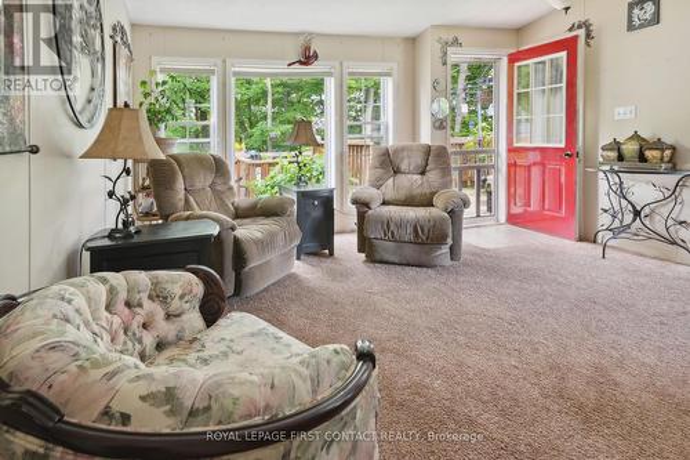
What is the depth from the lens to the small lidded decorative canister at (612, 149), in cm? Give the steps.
Opposite edges: (612, 138), (612, 162)
Physical span across the view ≈ 21.9 cm
Apparent span = 162 - 138 = 24 px
Focal length ≈ 550 px
Distance = focal length * physical span / apparent span = 550 * 21.9 / 24 = 501.9 cm
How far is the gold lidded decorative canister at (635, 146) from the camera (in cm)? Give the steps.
Opposite edges: (634, 130), (634, 163)
Physical span across the view ≈ 27.9 cm
Apparent span = 163 - 130 = 33 px
Distance = focal length * physical span / apparent span = 550 * 27.9 / 33 = 465.0 cm
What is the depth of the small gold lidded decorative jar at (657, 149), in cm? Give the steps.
Opposite edges: (642, 150), (675, 150)
Physical span across the view ≈ 27.7 cm
Apparent span = 675 - 642 = 33 px
Distance = focal length * physical span / apparent span = 550 * 27.7 / 33 = 461.7 cm
